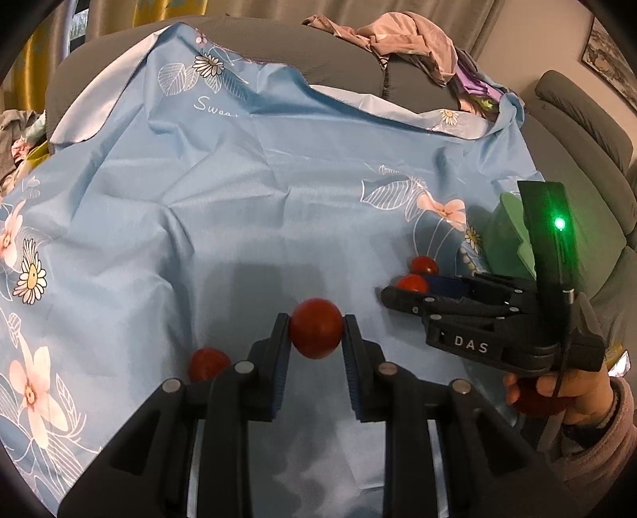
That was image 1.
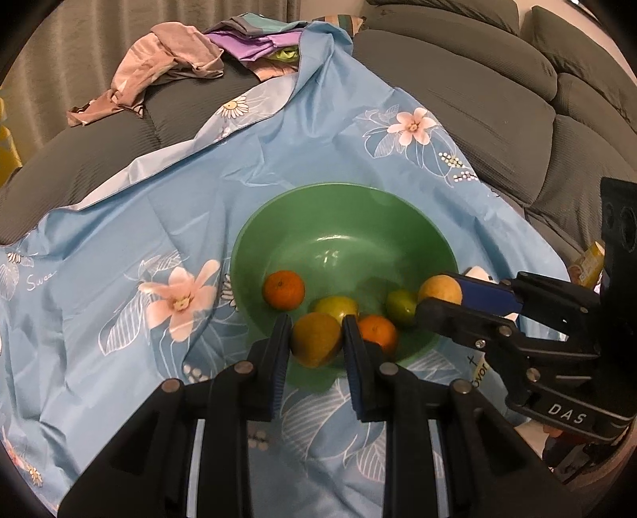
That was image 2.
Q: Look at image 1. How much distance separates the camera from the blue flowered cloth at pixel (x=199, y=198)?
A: 17.9 centimeters
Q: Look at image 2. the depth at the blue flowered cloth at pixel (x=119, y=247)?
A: 29.1 centimeters
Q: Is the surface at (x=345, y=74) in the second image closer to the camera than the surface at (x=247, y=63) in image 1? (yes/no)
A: no
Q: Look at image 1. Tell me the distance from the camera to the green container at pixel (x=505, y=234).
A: 24.1 centimeters
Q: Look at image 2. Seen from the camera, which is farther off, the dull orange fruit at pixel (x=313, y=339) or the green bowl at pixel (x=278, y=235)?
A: the green bowl
